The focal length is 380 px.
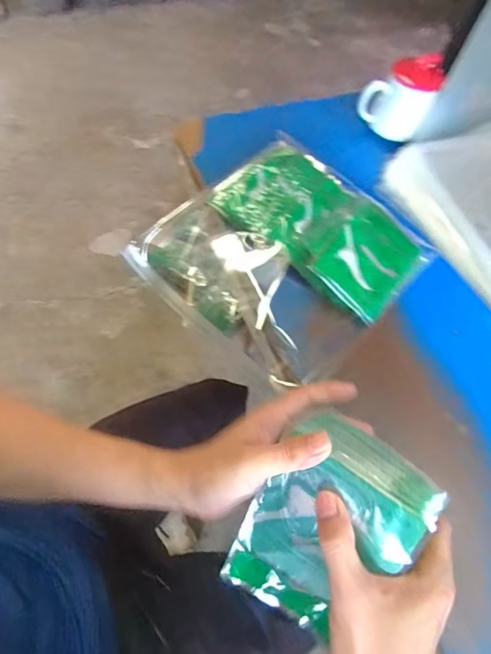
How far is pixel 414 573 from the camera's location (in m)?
0.246

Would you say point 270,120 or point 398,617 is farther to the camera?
point 270,120

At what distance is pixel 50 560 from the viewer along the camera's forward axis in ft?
1.133

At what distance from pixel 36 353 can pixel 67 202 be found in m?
0.639

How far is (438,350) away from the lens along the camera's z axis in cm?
46.5

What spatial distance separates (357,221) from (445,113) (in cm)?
25.2

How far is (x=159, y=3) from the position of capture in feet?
6.097

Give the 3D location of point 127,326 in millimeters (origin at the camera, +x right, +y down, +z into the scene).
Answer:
(-396, -1, 1271)

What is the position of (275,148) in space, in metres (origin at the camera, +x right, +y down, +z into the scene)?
(0.043, -0.260, 0.550)

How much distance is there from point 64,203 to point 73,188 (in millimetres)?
68

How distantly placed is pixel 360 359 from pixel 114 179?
140.2cm

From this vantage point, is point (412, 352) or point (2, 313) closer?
point (412, 352)

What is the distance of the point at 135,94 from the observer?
5.542ft

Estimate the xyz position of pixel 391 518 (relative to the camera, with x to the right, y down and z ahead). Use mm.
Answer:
(93, 123, 243)

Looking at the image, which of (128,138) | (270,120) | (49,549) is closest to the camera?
(49,549)

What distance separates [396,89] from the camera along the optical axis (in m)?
0.567

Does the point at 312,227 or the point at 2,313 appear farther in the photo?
the point at 2,313

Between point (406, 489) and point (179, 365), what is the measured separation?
0.999 metres

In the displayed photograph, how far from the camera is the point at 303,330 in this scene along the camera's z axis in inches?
18.34

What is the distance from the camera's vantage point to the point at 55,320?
4.095 feet

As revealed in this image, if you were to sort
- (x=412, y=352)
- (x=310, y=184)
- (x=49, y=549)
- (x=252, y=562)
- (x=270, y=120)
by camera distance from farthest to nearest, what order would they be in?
(x=270, y=120) > (x=310, y=184) > (x=412, y=352) > (x=49, y=549) > (x=252, y=562)

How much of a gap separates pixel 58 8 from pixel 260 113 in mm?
2006

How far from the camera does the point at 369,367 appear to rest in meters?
0.453
